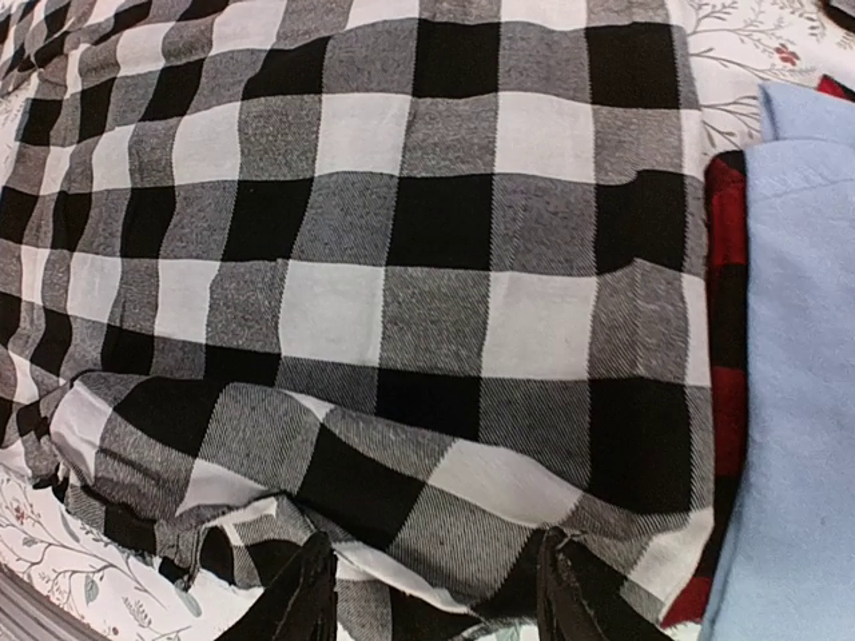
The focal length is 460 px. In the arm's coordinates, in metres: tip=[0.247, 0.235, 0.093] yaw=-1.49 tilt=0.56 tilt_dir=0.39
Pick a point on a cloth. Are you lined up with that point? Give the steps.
Cloth: pixel (352, 270)
Going straight down, the gripper lands at: (461, 495)
Gap right in the picture: about -0.044 m
Gap up in the picture: about 0.079 m
Picture right, in the arm's axes = (cos(yaw), sin(yaw)) = (cos(-1.49), sin(-1.49)) = (0.081, -0.997)
Picture up, in the arm's axes = (-sin(yaw), cos(yaw)) = (0.997, 0.081)
Move = gap right * picture right + gap up * picture up = -0.044 * (0.081, -0.997) + 0.079 * (0.997, 0.081) = (0.075, 0.050) m
Target = tip + move = (0.247, 0.235) + (0.075, 0.050) = (0.322, 0.285) m
Length of the move = sqrt(0.075^2 + 0.050^2) = 0.090 m
Lined up (within 0.02 m)? 0.090 >= 0.02, so no
